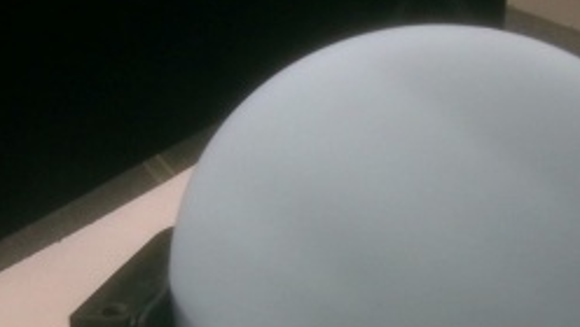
Between the spot at pixel <571, 12> and the spot at pixel <326, 101>, the one closer to the camera is the spot at pixel <326, 101>.
Measured in 3D, the distance from the spot at pixel <410, 241> to the spot at pixel <305, 167> is 0.017 meters.
Measured from the camera, the spot at pixel <466, 288> is 0.058 meters away.
Seen from the camera, the spot at pixel <305, 167> lies at a depth of 0.068 meters.
The z-distance from the camera to the spot at pixel <337, 274> is 0.063 meters.
The distance between the camera and the spot at pixel <319, 246> comes out to 0.064 meters.
The distance from the camera to the spot at pixel <410, 241> is 0.061 meters.
